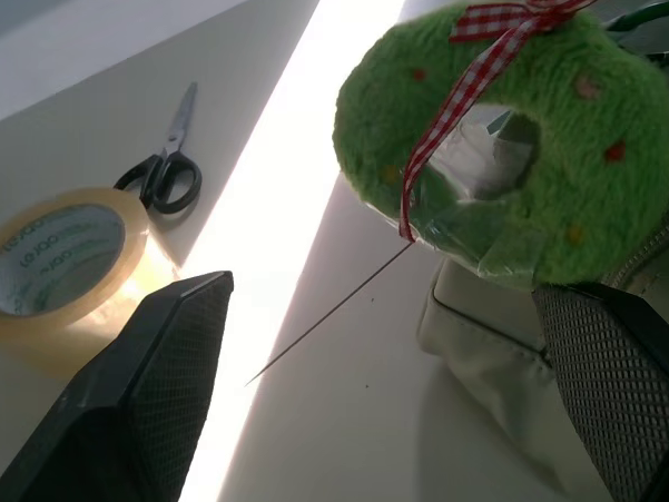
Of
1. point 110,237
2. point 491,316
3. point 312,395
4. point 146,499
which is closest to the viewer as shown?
point 146,499

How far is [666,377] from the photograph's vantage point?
0.059m

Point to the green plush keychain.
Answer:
[509, 130]

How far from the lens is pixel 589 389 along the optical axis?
0.076 m

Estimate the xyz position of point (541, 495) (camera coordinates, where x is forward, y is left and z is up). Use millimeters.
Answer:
(174, -84, -99)

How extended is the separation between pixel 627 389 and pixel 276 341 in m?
0.195

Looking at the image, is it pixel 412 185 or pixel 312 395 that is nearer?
pixel 412 185

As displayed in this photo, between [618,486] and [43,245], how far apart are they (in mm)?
304

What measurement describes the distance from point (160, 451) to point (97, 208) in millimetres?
239

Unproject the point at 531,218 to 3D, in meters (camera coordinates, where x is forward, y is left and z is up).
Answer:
(0.088, -0.040, 0.006)

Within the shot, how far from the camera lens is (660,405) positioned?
2.37 inches

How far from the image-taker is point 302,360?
0.233m

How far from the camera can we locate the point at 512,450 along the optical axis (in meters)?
0.186

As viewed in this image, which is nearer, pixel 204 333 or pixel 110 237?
pixel 204 333

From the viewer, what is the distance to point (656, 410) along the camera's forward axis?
61mm

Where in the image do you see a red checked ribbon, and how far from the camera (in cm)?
[484,69], 8.0 cm

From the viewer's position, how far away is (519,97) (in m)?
0.085

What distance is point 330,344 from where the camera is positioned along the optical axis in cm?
23.6

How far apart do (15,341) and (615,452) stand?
25.0 cm
